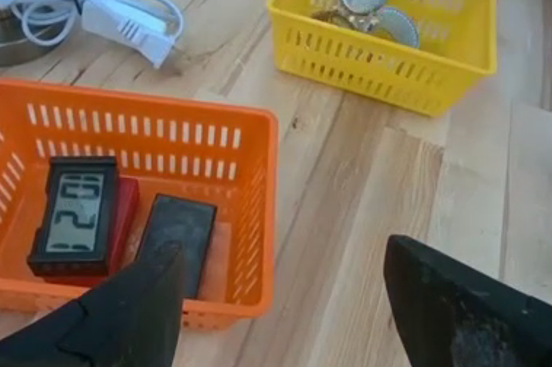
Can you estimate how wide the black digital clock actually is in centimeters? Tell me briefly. The width of the black digital clock is 3.4 cm.
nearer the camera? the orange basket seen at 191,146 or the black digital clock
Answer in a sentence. Weighing the orange basket seen at 191,146 against the black digital clock for camera distance, the nearer is the black digital clock.
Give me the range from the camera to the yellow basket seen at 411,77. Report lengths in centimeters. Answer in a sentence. The distance from the camera to the yellow basket seen at 411,77 is 31.8 cm.
